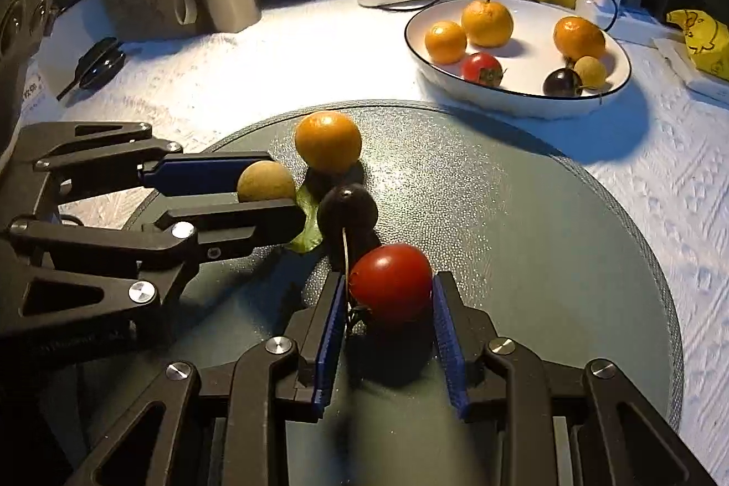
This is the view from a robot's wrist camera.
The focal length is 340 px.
**Question:** From the camera's point of view, which is nearer: the white plate @ 530,55 or the red tomato @ 389,280?
**Answer:** red tomato

**Question:** For a 0.06 m opening, is the red tomato @ 389,280 narrow enough? Write 1 for yes and 0 for no.
**Answer:** 1

**Question:** Roughly how far is the tan fruit @ 262,180 from the white plate @ 530,55 in the actual scene in meters?
**Answer:** 0.227

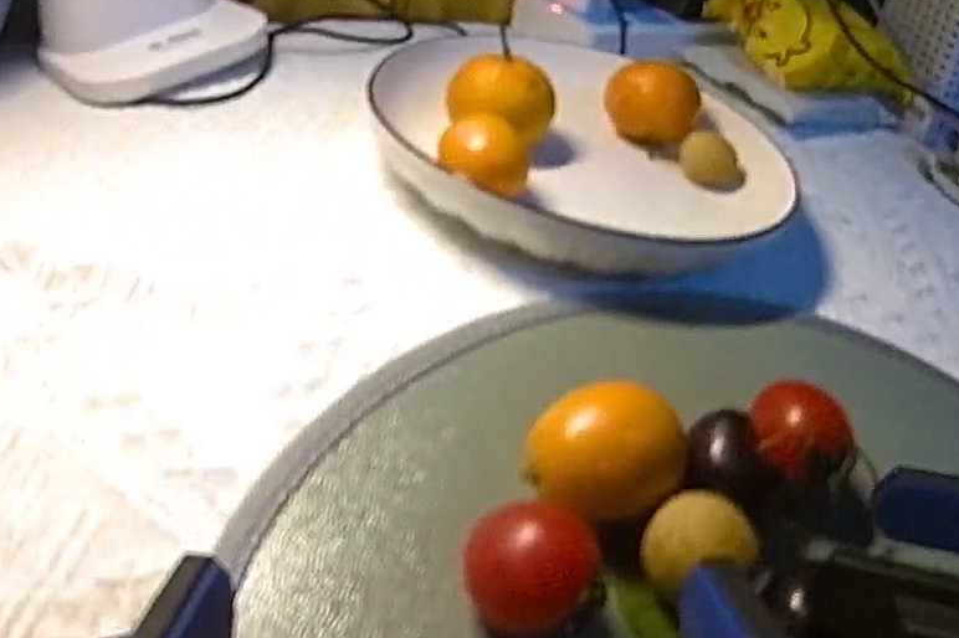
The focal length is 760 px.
**Question:** From the camera's point of view, which is nearer: the yellow bag @ 791,37 or the red tomato @ 529,559?
**Answer:** red tomato

**Question:** Roughly how far is the red tomato @ 529,559 from the yellow bag @ 791,37 in the actual scene in meters?
**Answer:** 0.386

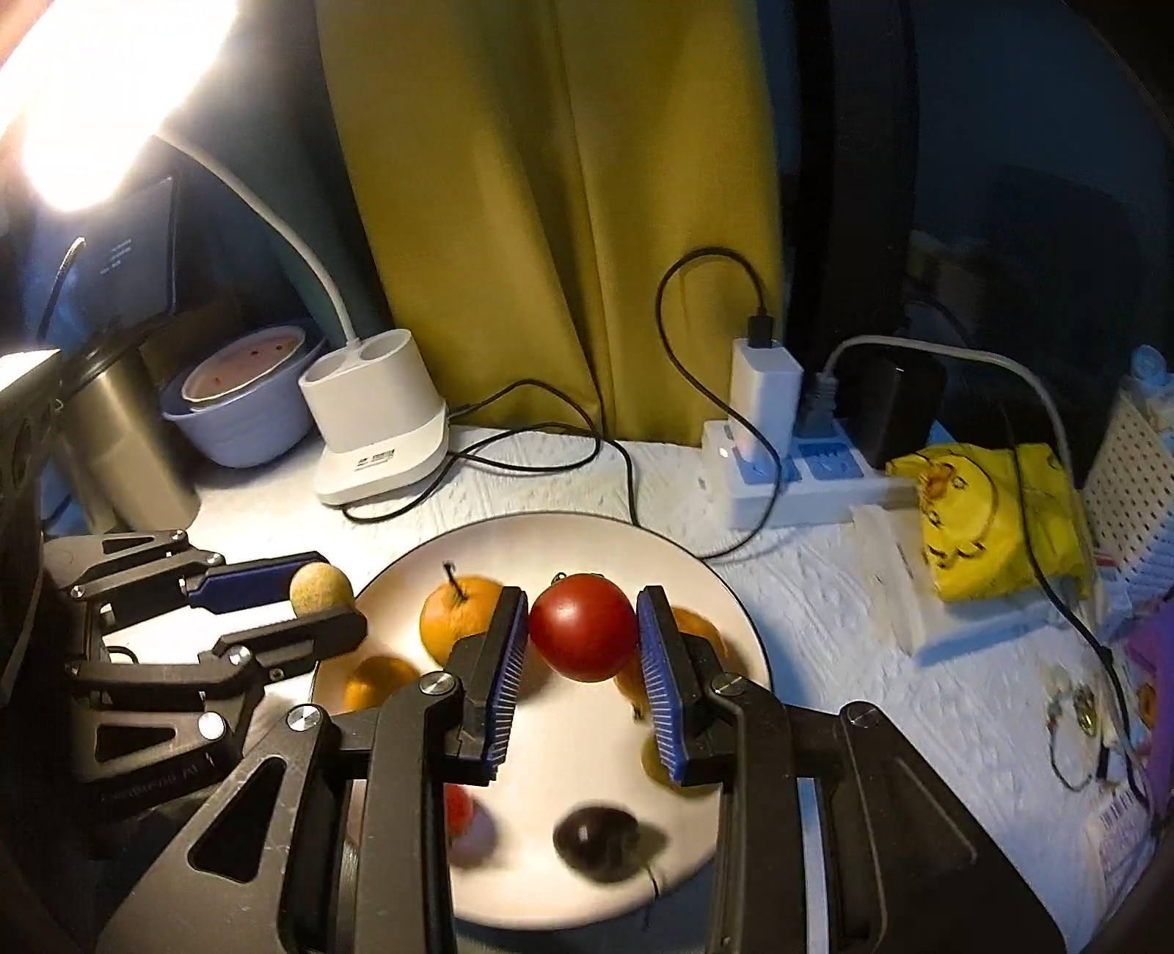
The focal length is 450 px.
**Question:** From the camera's point of view, which is nearer: the white plate @ 577,740 or the red tomato @ 585,630?
**Answer:** red tomato

**Question:** Roughly how far is the red tomato @ 585,630 from the white plate @ 577,740 in the actual scene in meters?
**Answer:** 0.073

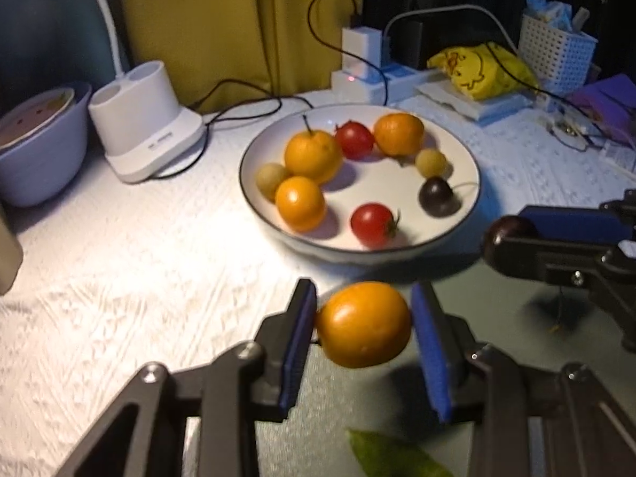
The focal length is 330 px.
**Question:** From the camera's point of view, which is nearer: the red tomato @ 353,137 or the orange @ 365,322?
**Answer:** orange

**Question:** Roughly how far is the orange @ 365,322 from the red tomato @ 353,137 in the actual scene in meters?
**Answer:** 0.180

